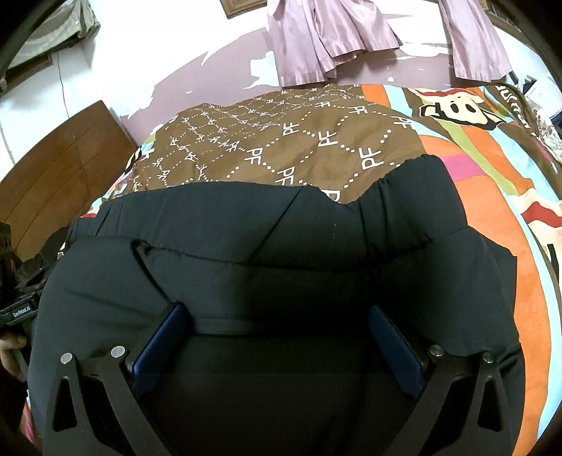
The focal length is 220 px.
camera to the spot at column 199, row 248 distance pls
Looks like 12.4 centimetres.
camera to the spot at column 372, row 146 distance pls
Looks like 21.2 centimetres.
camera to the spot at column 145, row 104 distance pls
Looks like 83.2 centimetres.
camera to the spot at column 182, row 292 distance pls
Looks like 12.0 centimetres.
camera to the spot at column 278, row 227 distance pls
Looks like 11.9 centimetres.
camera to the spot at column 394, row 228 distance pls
Looks like 10.5 centimetres.
